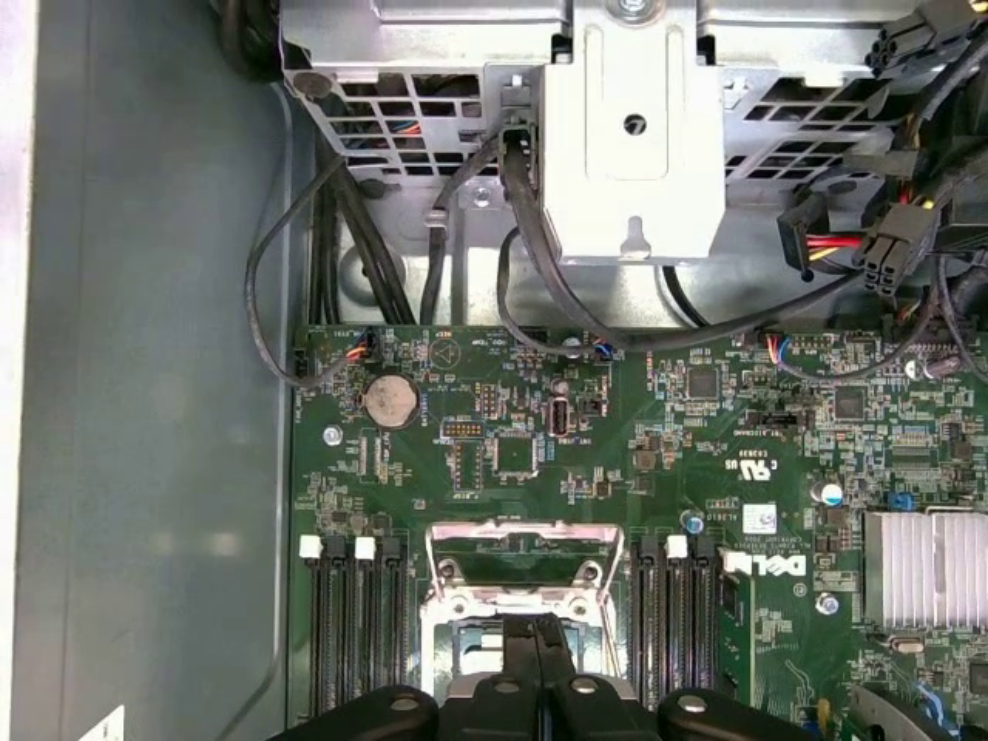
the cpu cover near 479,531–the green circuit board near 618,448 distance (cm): 6
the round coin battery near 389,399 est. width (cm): 2
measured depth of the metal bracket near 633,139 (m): 0.16
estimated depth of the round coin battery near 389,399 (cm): 24
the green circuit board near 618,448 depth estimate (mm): 241
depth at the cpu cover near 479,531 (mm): 240
